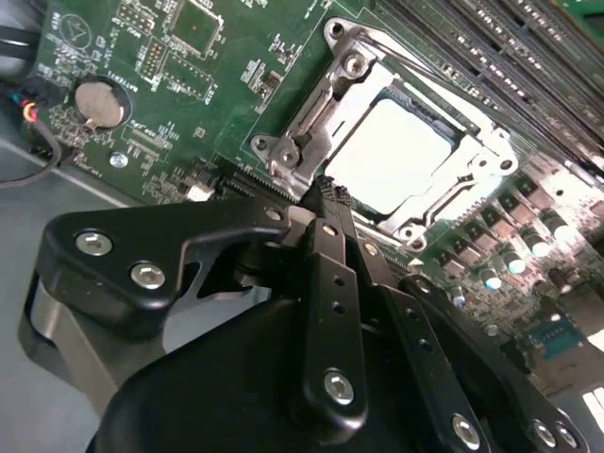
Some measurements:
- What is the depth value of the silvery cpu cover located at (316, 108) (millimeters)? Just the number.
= 150
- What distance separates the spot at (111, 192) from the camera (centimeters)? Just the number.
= 18.5
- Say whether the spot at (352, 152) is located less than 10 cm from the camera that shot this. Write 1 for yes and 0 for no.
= 0
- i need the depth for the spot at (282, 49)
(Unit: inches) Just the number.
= 5.7
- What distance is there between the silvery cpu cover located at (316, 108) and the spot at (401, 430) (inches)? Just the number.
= 4.7
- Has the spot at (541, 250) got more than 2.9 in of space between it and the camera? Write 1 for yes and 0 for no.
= 1
